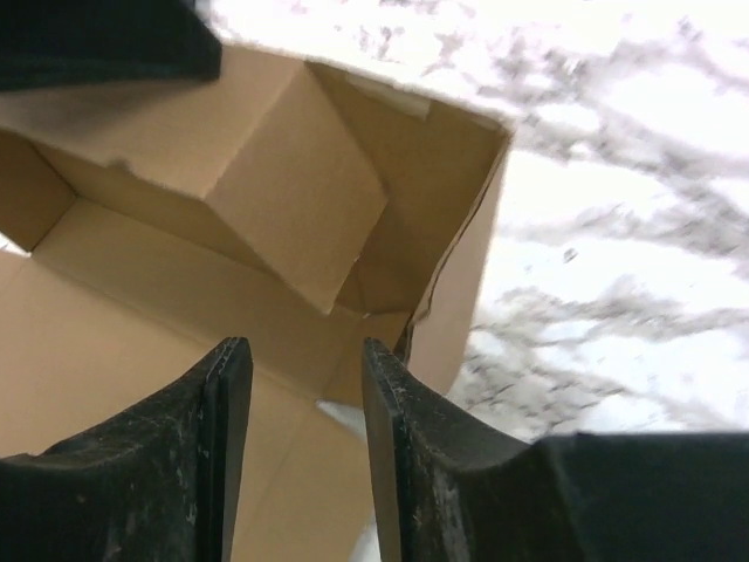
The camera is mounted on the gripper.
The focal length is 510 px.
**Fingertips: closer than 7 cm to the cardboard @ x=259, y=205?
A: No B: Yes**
B: Yes

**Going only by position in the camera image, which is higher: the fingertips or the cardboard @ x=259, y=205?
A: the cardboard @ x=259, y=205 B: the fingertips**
A: the cardboard @ x=259, y=205

